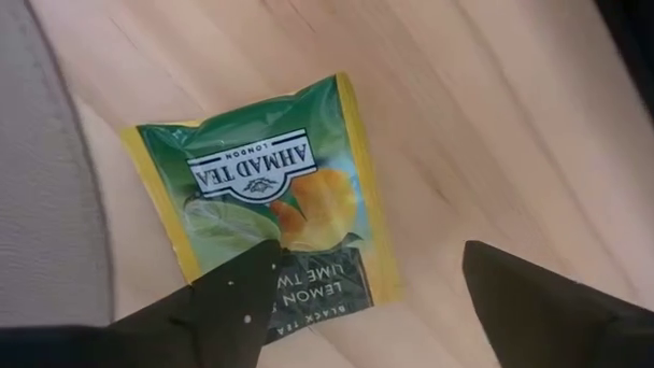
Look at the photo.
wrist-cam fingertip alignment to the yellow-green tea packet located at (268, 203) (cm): left: 3 and up: 2
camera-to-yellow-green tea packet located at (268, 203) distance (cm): 10
